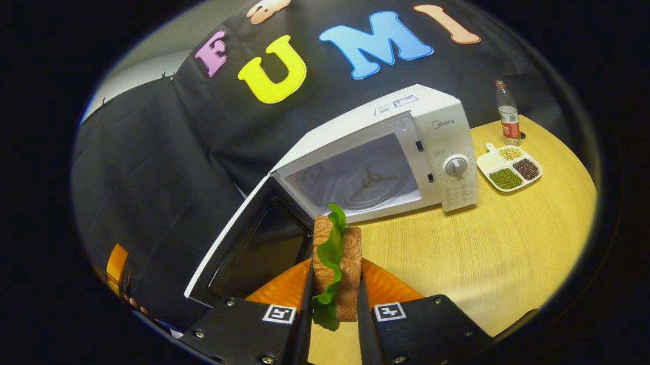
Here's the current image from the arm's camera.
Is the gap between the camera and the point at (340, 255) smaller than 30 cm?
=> Yep
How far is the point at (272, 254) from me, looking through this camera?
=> 29.8 cm
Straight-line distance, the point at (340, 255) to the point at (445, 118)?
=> 23.7 cm
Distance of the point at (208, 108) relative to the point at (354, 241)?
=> 100.9 cm
